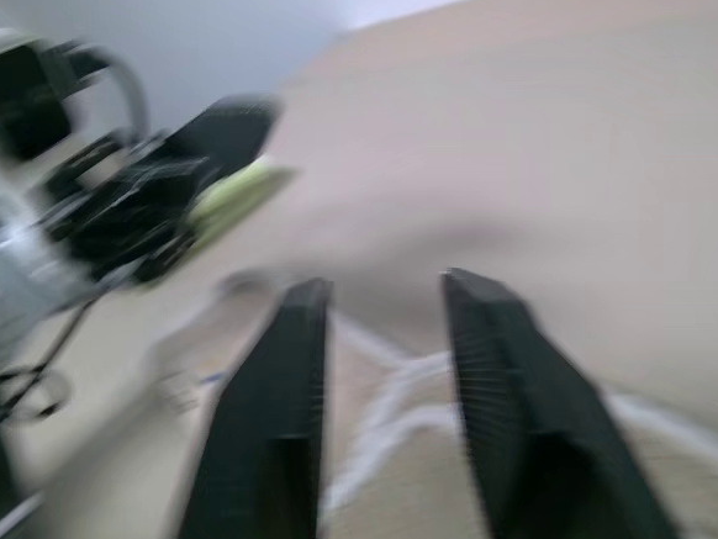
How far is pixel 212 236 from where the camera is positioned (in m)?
0.458

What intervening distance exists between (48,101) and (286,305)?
0.603 feet

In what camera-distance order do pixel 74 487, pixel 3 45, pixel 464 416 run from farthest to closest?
pixel 74 487, pixel 3 45, pixel 464 416

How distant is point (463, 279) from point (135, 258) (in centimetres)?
16.8

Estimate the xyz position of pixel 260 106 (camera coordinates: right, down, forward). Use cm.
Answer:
(-4.3, -7.2, 21.3)

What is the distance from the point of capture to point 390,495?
19.8 centimetres

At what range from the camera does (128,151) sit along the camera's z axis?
21.9 centimetres

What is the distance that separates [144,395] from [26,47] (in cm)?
22.7

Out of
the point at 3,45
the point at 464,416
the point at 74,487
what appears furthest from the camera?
the point at 74,487

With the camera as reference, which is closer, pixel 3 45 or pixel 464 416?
pixel 464 416

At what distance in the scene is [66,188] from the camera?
205 mm

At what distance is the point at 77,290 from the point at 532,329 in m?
0.222

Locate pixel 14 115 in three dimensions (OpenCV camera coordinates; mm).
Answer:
(-141, -63, 191)

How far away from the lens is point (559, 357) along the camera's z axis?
7.0 centimetres

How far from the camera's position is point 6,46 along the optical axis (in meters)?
0.186

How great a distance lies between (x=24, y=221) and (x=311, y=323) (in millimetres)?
192

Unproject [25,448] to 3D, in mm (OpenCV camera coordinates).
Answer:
(-248, 133, 352)

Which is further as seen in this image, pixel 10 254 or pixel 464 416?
pixel 10 254

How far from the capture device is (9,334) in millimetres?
257

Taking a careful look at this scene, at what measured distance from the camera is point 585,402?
0.214ft

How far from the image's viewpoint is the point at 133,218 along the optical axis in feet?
0.669

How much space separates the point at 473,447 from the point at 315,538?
0.095 feet
